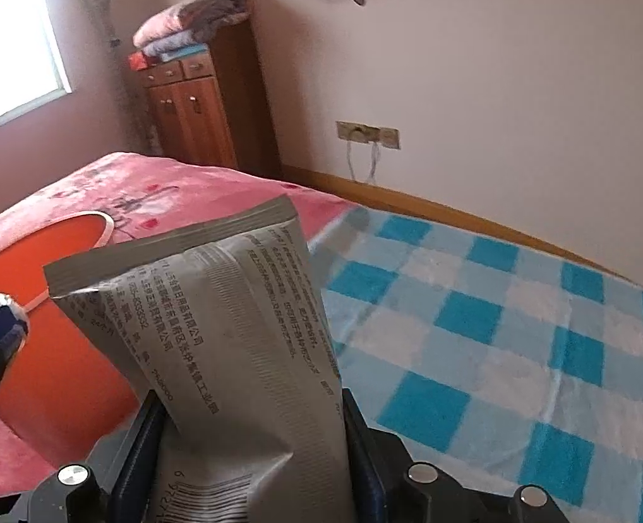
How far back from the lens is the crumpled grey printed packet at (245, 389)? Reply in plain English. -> The crumpled grey printed packet at (245, 389) has a depth from the camera of 0.09 m.
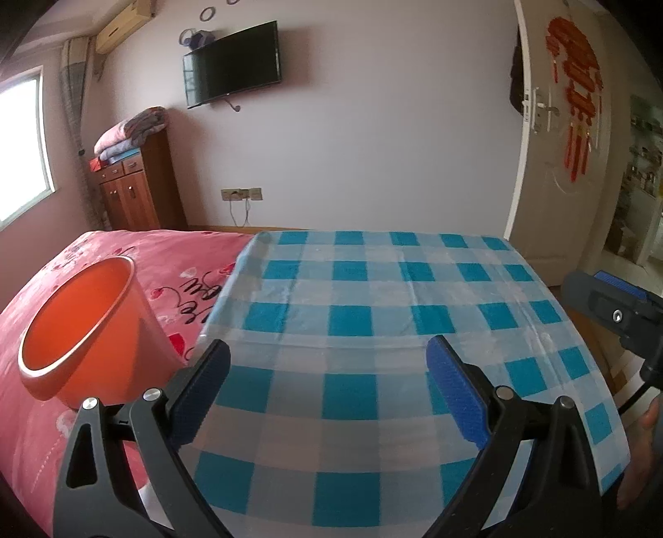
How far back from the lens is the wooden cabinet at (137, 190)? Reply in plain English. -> The wooden cabinet at (137, 190) has a depth from the camera of 1.50 m.
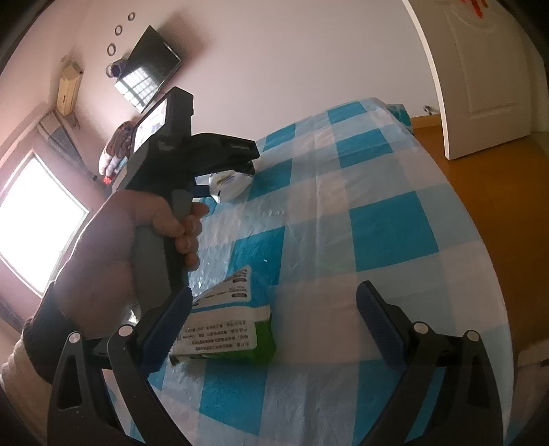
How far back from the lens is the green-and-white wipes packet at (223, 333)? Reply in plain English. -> The green-and-white wipes packet at (223, 333) has a depth from the camera of 0.11 m.
